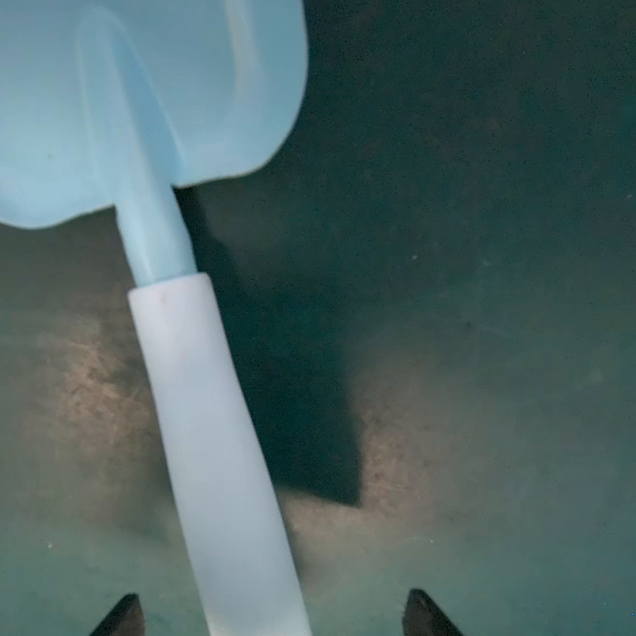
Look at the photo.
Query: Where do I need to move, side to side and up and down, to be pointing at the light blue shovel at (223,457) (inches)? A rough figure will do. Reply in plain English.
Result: 0 inches to the left and 1 inch up in the tool frame.
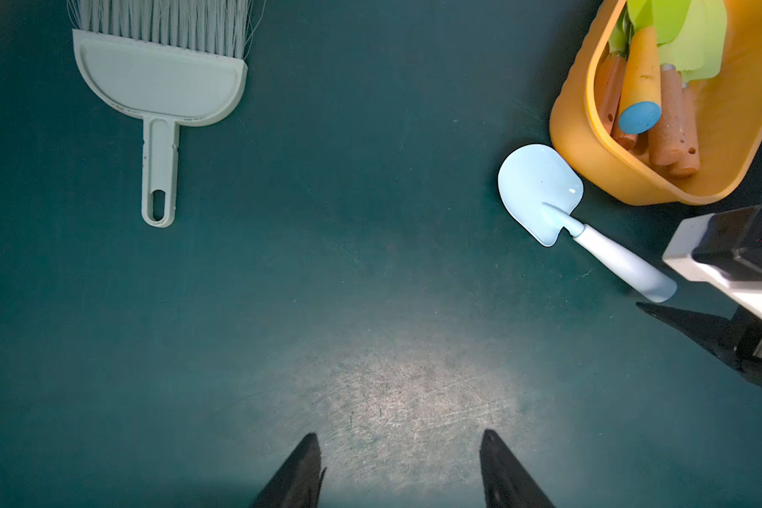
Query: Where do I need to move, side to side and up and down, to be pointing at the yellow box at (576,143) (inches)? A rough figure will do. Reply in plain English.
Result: 6 inches to the right and 3 inches up in the tool frame.
